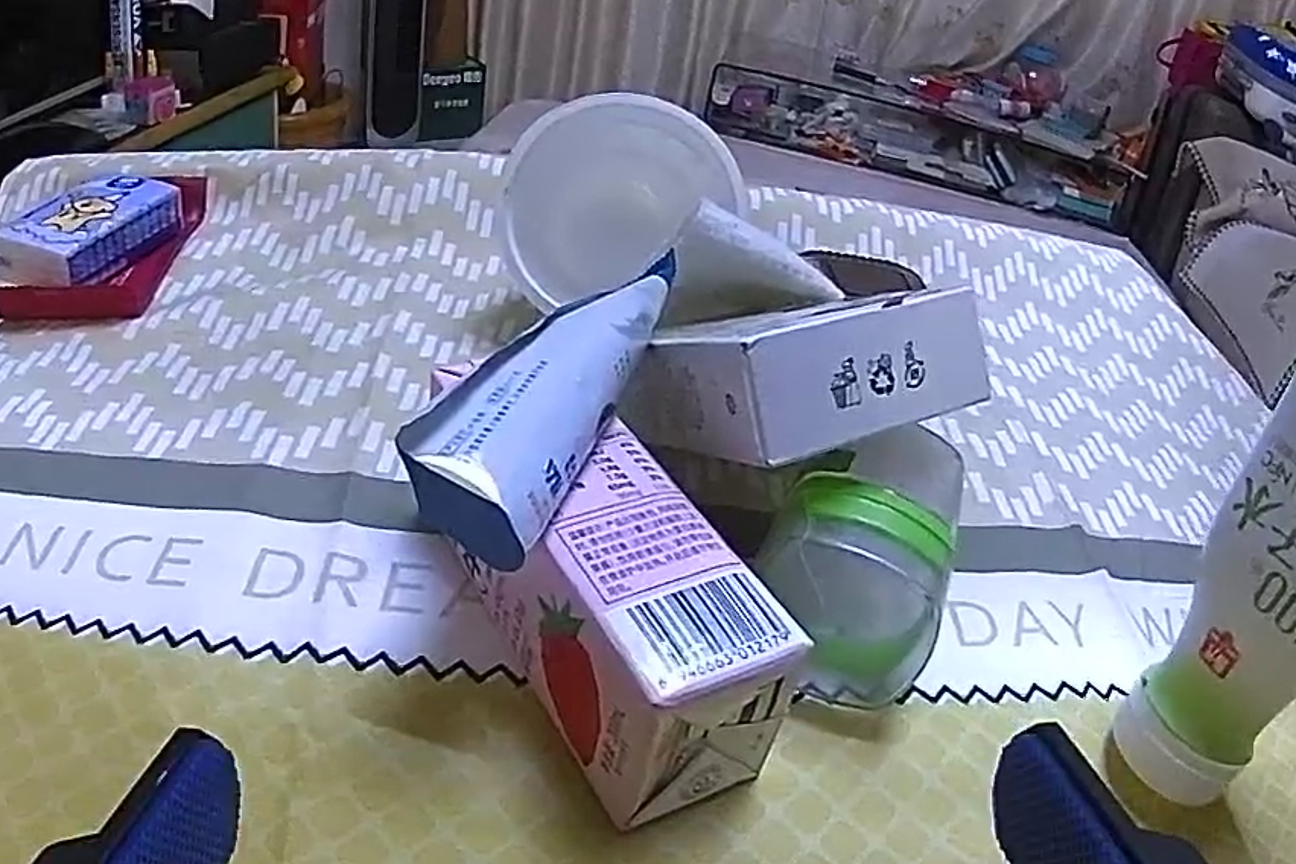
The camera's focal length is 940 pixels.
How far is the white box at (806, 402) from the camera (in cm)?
21.9
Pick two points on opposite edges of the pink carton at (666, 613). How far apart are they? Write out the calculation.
Real size ≈ 5.5 cm
Edges: (551, 713), (734, 555)
Apparent size = √((734 − 551)² + (713 − 555)²) = 242 px
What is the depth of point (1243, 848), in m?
0.203
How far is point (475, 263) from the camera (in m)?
0.403
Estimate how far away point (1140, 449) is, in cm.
35.9
